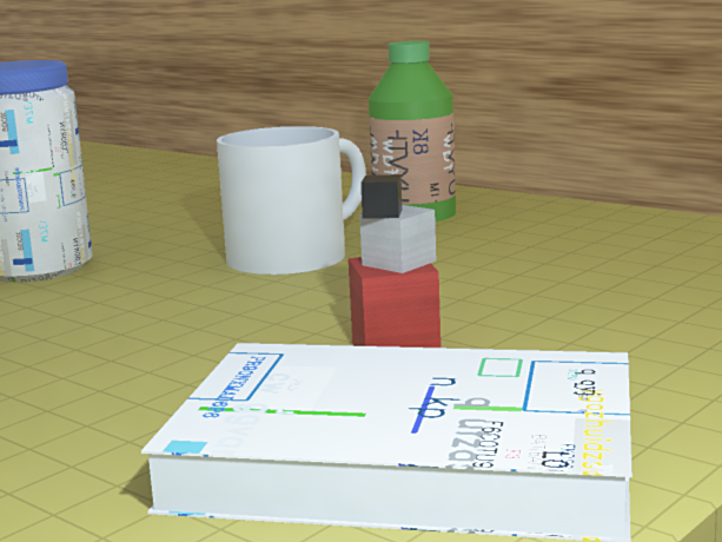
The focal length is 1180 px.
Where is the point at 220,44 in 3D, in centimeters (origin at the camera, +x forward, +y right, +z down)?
(145.9, -17.4, -28.1)

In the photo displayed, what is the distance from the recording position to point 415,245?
0.584m

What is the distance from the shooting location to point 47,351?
63.3 cm

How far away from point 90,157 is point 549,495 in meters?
0.907

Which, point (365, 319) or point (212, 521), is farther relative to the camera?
point (365, 319)

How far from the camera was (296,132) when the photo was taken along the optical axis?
81.1 centimetres

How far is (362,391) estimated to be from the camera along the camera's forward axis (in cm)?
48.6

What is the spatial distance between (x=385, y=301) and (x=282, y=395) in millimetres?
110

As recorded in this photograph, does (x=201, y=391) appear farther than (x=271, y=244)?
No

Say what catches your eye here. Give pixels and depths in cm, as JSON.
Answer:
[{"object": "block", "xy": [395, 306], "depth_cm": 58.1}, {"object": "bottle", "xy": [415, 130], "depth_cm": 85.5}, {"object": "cube", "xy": [399, 240], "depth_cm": 57.6}]

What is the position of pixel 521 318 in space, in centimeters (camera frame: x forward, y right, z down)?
(65.0, 8.8, 2.6)

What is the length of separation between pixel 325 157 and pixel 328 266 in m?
0.072

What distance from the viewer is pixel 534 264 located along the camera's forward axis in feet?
2.471

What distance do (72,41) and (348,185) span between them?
78.8 cm

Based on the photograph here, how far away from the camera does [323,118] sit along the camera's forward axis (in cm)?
137.6

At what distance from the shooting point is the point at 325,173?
0.757 m

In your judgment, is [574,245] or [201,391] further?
[574,245]

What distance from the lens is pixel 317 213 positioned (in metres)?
0.757
